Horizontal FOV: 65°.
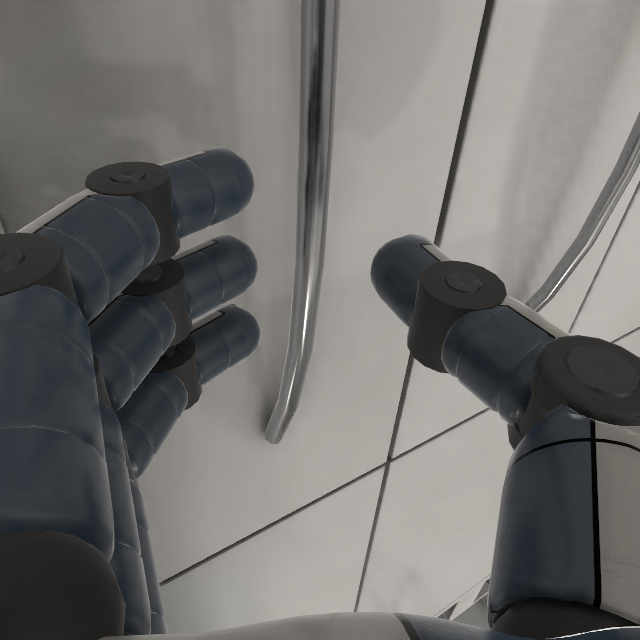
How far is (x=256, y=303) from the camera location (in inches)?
7.86

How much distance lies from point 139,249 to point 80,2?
70mm

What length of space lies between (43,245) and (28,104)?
0.224 feet

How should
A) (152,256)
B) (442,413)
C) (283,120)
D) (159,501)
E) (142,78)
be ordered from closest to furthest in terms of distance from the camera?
(152,256)
(142,78)
(283,120)
(159,501)
(442,413)

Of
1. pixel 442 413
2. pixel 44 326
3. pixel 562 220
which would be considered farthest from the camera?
pixel 442 413

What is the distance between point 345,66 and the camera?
16.2 cm

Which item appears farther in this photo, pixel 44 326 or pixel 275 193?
pixel 275 193

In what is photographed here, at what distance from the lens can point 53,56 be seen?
0.120 meters

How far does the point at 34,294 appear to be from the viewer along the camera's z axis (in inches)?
2.66

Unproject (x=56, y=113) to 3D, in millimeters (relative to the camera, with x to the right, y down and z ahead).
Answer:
(-67, -52, 127)

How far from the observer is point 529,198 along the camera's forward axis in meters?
0.260

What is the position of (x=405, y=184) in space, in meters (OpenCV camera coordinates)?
(0.035, -0.056, 0.206)

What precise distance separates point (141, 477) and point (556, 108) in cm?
25.2

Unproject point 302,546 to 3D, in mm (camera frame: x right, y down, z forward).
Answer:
(-12, 160, 353)

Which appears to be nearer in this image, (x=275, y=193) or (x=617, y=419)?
(x=617, y=419)

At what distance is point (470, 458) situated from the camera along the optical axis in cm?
43.6

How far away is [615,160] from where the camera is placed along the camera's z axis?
0.284 metres

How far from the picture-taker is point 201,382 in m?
0.134

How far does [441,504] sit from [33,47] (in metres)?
0.457

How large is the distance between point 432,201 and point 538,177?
7.2 centimetres

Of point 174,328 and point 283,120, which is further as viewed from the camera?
point 283,120

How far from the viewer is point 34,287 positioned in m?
0.069

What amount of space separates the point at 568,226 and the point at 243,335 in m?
0.240
